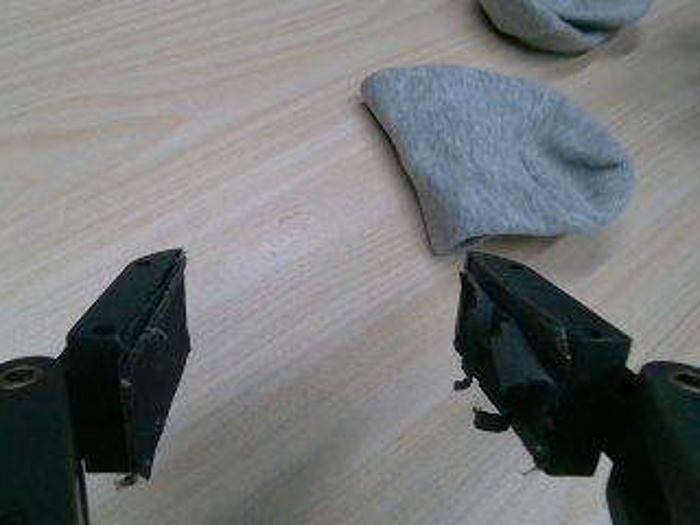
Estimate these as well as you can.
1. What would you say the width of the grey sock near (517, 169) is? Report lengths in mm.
Probably around 74 millimeters.
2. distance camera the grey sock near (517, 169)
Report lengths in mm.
I'd estimate 156 millimeters.
